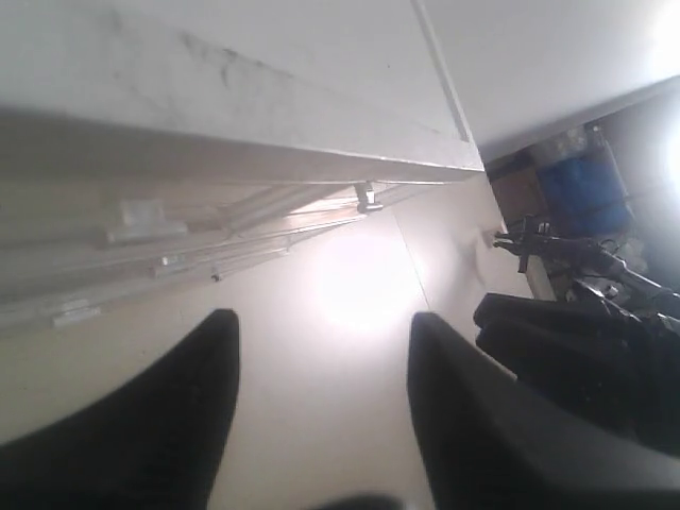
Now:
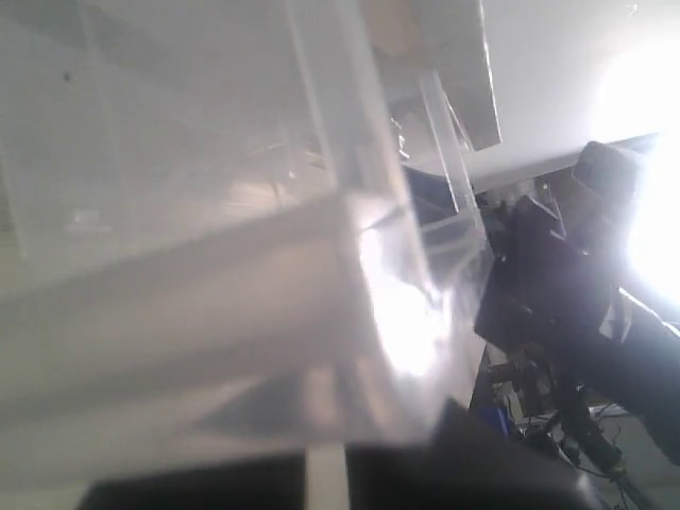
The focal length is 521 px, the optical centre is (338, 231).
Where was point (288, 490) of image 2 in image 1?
on the gripper
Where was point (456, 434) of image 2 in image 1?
on the gripper
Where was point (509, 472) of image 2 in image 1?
on the gripper
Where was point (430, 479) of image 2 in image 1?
on the gripper
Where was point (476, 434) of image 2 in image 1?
on the gripper
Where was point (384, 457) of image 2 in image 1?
on the gripper
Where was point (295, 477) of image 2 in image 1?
on the gripper
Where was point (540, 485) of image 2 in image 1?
on the gripper
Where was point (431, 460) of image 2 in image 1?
on the gripper
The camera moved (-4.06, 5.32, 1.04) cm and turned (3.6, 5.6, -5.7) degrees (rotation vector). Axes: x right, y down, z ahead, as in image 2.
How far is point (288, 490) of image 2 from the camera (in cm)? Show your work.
Same point in image 1: it moves with the camera, so can't triangulate
Depth by eye ~ 5.1 cm
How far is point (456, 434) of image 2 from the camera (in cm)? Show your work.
Same point in image 1: it moves with the camera, so can't triangulate
Depth by eye ~ 6.9 cm
